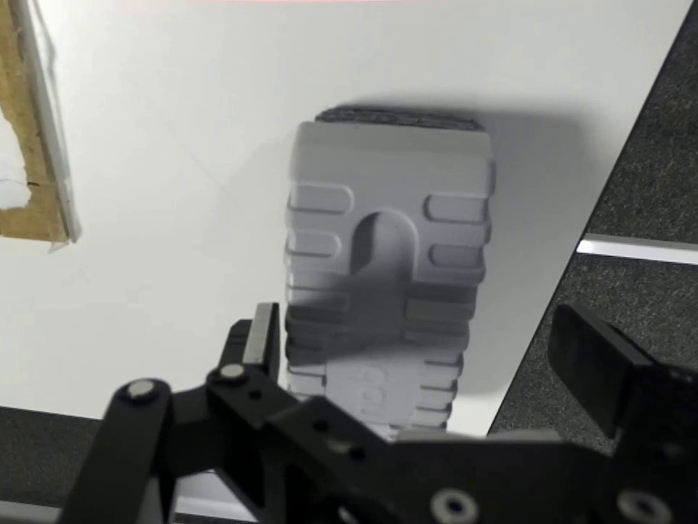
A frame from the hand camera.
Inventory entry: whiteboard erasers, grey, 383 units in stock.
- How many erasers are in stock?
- 383 units
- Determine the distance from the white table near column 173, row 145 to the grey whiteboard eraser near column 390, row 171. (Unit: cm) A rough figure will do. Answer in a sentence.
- As the crow flies, the white table near column 173, row 145 to the grey whiteboard eraser near column 390, row 171 is 9 cm.
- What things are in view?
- A grey ridged eraser-like block on a white surface, a black gripper, a brown-edged item at the left and dark flooring.
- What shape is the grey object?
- A long block with ridged sides.
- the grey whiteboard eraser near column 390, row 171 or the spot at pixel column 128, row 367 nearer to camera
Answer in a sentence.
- For the grey whiteboard eraser near column 390, row 171 versus the spot at pixel column 128, row 367, closer to the camera is the grey whiteboard eraser near column 390, row 171.
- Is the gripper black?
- Yes, mostly black.
